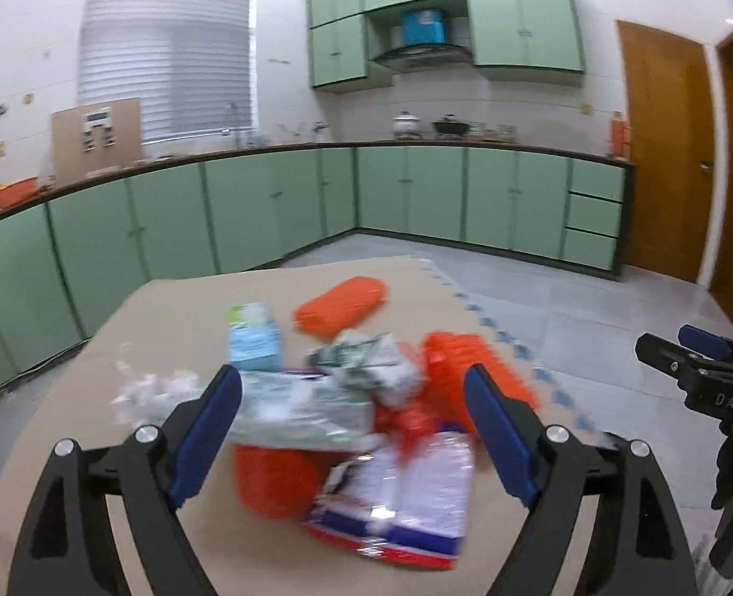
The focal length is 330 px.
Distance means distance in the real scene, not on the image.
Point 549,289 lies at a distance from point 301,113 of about 242 cm.
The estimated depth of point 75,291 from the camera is 102 cm.
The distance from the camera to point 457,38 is 198 cm.
